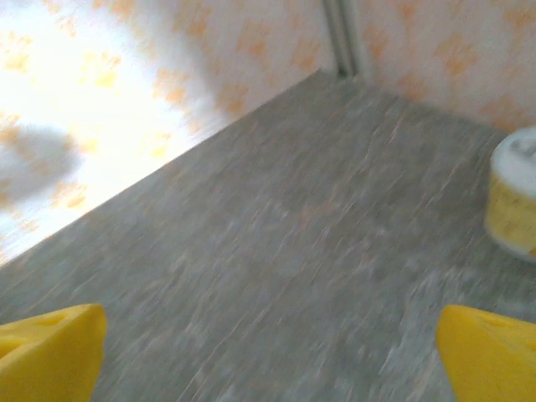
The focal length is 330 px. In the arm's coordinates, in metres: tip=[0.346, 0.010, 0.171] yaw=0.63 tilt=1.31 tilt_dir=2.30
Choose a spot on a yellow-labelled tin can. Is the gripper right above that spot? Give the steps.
Yellow-labelled tin can: pixel (511, 213)
Spot straight below the gripper: below the image
Gap right in the image ≈ 0.127 m
Gap up in the image ≈ 0.109 m
Image right, in the arm's axes = (cos(yaw), sin(yaw)) = (cos(0.63), sin(0.63)) = (0.808, 0.589)
Image up, in the arm's axes = (-sin(yaw), cos(yaw)) = (-0.589, 0.808)
Move = gap right · image right + gap up · image up = 0.127 · (0.808, 0.589) + 0.109 · (-0.589, 0.808) = (0.038, 0.163) m
Goal = tip + move = (0.346, 0.010) + (0.038, 0.163) = (0.384, 0.173) m
Distance to move = √(0.038² + 0.163²) = 0.167 m
Lined up (within 0.02 m)? 0.167 ≥ 0.02, so no
